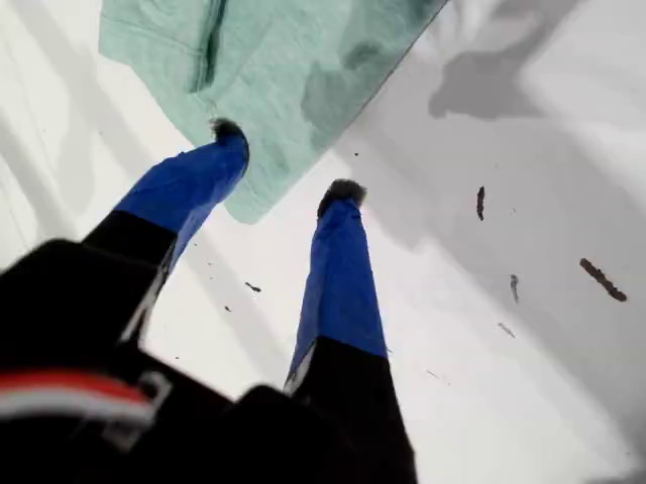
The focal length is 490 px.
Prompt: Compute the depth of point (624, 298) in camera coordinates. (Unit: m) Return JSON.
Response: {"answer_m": 0.171}

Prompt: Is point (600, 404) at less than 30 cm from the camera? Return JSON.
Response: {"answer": true}

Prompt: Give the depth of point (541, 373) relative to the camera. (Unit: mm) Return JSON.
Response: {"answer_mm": 200}

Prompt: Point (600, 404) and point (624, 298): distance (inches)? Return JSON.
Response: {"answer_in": 1.8}

